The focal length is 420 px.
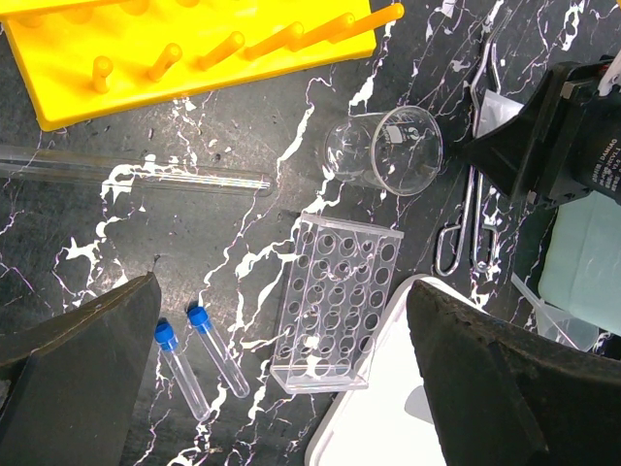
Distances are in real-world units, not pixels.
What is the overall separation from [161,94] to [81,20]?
56 mm

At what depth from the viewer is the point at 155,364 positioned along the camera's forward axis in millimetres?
294

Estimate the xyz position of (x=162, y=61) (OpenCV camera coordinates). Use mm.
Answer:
(-73, -85, 204)

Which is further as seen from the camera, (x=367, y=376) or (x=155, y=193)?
(x=367, y=376)

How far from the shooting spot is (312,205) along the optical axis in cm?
33.0

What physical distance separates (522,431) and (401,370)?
0.32 metres

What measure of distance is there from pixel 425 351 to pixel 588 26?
464mm

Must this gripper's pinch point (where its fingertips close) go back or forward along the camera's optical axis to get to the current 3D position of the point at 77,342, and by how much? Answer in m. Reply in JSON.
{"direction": "back", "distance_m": 0.060}

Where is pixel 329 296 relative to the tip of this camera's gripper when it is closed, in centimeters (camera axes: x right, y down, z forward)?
(2.6, 3.3, 20.0)

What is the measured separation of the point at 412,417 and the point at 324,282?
17.1 cm

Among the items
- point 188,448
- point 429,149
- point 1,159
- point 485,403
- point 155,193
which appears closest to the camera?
point 485,403

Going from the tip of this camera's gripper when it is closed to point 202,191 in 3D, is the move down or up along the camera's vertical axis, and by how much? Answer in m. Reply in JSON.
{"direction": "up", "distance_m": 0.048}

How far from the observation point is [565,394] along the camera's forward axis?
0.07m

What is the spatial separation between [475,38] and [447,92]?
0.180 feet

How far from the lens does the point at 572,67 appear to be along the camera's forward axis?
0.877 feet

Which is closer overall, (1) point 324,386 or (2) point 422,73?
(1) point 324,386

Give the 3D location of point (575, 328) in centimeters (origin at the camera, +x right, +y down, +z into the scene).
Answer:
(30.1, 10.9, 48.9)

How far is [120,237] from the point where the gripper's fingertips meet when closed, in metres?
0.17

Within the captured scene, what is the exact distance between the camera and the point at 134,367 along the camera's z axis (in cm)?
12.4

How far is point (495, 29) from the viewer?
38.2 cm

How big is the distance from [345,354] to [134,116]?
25.3 centimetres

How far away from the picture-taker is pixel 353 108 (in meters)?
0.33

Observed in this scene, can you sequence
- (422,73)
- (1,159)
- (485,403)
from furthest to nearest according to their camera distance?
1. (422,73)
2. (1,159)
3. (485,403)

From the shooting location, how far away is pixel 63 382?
8.4 centimetres

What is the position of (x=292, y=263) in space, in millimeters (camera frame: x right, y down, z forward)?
(-14, 24, 330)

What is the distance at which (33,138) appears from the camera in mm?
235

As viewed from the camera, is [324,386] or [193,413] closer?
[193,413]
